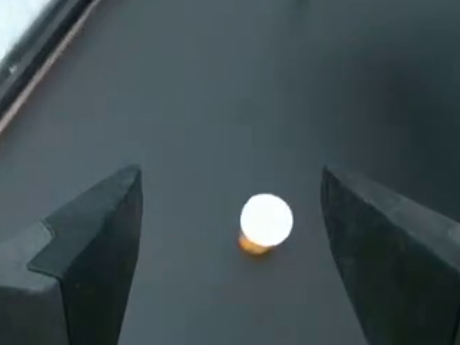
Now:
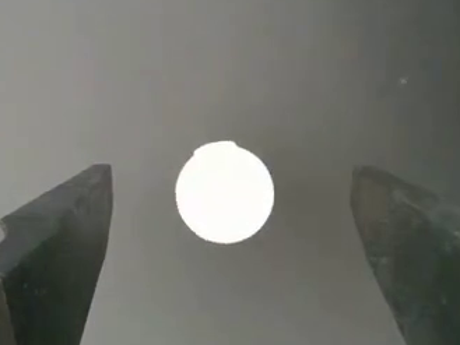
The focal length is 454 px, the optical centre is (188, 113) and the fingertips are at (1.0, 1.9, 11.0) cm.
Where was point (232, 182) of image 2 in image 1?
[271, 215]
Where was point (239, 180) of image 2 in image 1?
[273, 215]
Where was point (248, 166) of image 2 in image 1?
[279, 207]
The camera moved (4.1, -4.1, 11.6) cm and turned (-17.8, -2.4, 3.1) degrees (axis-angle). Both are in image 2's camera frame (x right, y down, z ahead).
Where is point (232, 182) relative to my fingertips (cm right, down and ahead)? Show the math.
Match in image 1: (271, 215)
Lens distortion: small
With the camera's turn undone = (271, 215) rotated by (17.8, 2.4, -3.1) degrees = (291, 67)
Disparity in y = 67 - 182 = -115 px
Pixels from centre = 67 - 113 = -46 px
Depth = (focal length * move down - pixels from centre * move ahead) / disparity = (454 * (-4.1) - (-46) * 11.6) / (-115) = (-1861.4 - (-533.6)) / (-115) = -1327.8 / (-115) = 11.5 cm
Right of the camera = (x - centre x) * depth / focal length = (232 - 188) * 11.5 / 454 = 1.1 cm
Down from the camera = (y - centre y) * depth / focal length = (182 - 113) * 11.5 / 454 = 1.7 cm
From the fingertips = (right, down, depth) - fingertips = (1.1, 1.7, 11.5) - (1.0, 1.9, 11.0) = (0.1, -0.2, 0.5) cm
Would closing now pinch that exact spot? maybe
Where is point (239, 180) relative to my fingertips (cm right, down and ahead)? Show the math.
Match in image 1: (273, 215)
Lens distortion: small
With the camera's turn undone = (273, 215) rotated by (17.8, 2.4, -3.1) degrees = (293, 67)
Disparity in y = 67 - 180 = -113 px
Pixels from centre = 67 - 113 = -46 px
Depth = (focal length * move down - pixels from centre * move ahead) / disparity = (454 * (-4.1) - (-46) * 11.6) / (-113) = (-1861.4 - (-533.6)) / (-113) = -1327.8 / (-113) = 11.8 cm
Right of the camera = (x - centre x) * depth / focal length = (239 - 188) * 11.8 / 454 = 1.3 cm
Down from the camera = (y - centre y) * depth / focal length = (180 - 113) * 11.8 / 454 = 1.7 cm
From the fingertips = (right, down, depth) - fingertips = (1.3, 1.7, 11.8) - (1.0, 1.9, 11.0) = (0.3, -0.2, 0.8) cm
Would closing now pinch that exact spot? maybe
